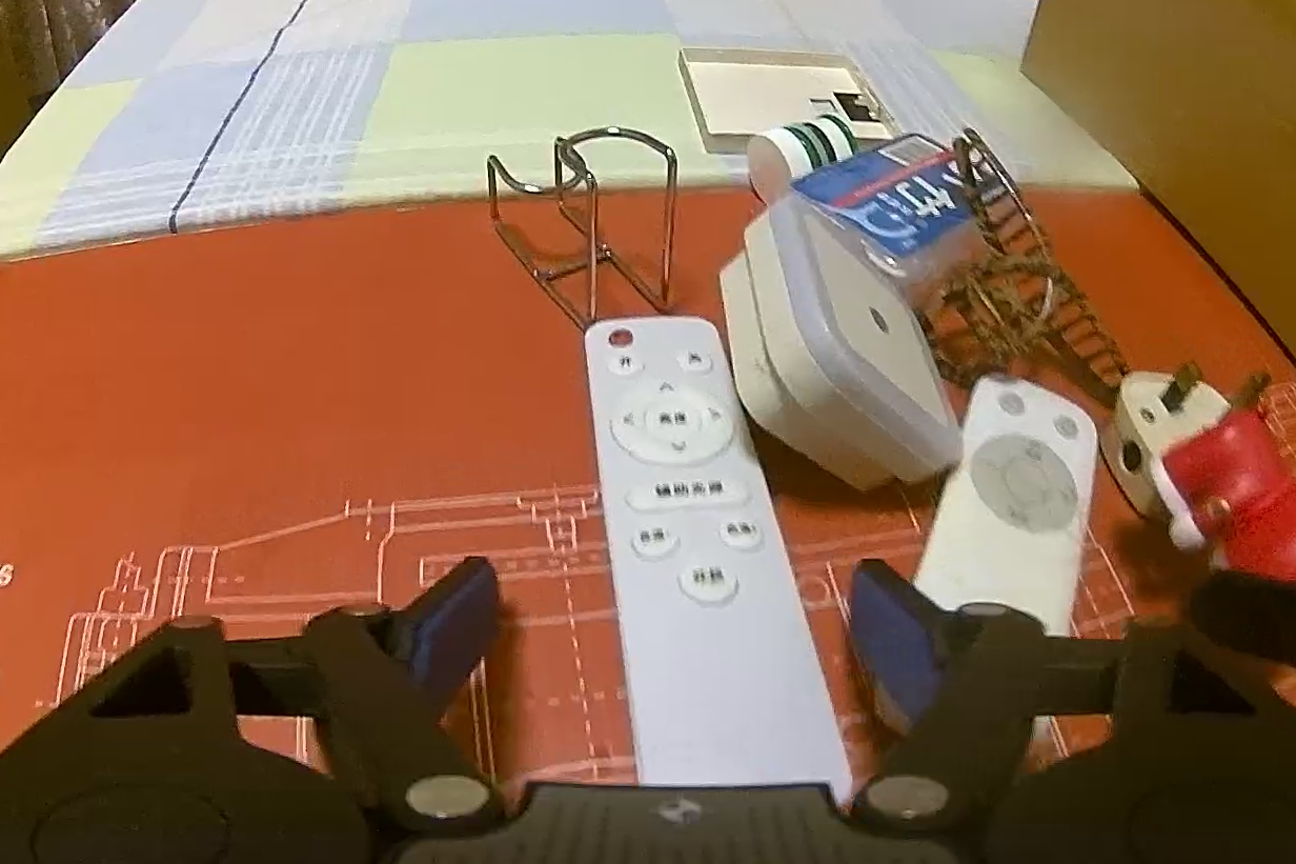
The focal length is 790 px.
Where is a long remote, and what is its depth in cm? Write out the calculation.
Position in the image: (700, 543)
Opposite edges: (611, 572), (786, 550)
Apparent size = sqrt((786 - 611)**2 + (572 - 550)**2) = 176 px
Actual size ~ 3.8 cm
Depth = focal length * actual size / apparent size = 790 * 3.8 / 176 = 17.1 cm
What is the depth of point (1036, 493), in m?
0.19
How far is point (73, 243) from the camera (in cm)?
24.3
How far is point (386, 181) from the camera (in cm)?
27.6
